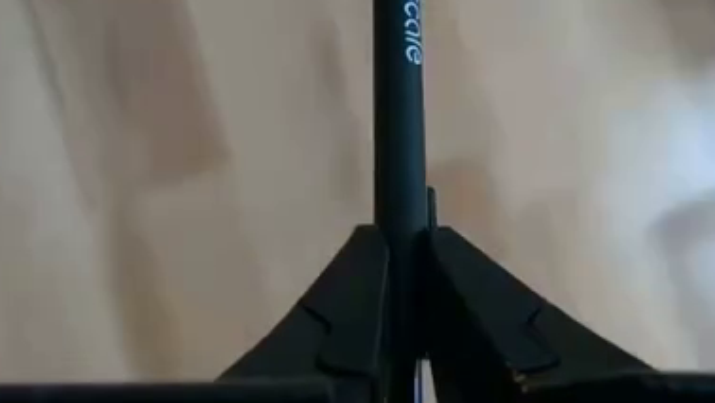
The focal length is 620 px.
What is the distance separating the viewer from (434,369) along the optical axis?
87 mm

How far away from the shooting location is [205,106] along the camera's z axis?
0.588ft

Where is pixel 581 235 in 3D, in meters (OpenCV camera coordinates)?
(0.077, 0.011, 0.215)

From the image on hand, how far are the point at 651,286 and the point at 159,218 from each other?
169mm

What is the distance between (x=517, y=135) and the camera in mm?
211

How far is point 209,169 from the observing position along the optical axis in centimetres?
17.7

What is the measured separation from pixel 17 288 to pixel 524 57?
173 mm

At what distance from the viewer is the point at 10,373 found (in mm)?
157

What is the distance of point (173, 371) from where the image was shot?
6.70 inches

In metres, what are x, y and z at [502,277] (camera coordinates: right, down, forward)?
(0.020, 0.010, 0.085)

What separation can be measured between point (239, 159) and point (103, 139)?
3.8 cm

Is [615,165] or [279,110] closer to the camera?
[279,110]

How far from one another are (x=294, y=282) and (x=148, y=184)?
0.165 feet

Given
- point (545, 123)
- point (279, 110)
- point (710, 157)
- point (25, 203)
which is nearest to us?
point (25, 203)

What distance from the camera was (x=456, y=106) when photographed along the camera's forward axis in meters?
0.20

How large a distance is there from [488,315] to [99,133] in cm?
13.4

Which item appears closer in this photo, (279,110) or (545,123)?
(279,110)

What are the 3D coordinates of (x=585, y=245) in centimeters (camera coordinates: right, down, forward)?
(7.8, 1.5, 21.5)

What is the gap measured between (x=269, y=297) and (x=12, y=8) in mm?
109

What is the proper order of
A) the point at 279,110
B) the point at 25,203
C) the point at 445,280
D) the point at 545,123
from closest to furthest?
1. the point at 445,280
2. the point at 25,203
3. the point at 279,110
4. the point at 545,123

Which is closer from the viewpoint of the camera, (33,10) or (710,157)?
(33,10)

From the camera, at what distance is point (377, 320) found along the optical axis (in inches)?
2.85

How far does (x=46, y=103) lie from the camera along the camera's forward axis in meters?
0.17
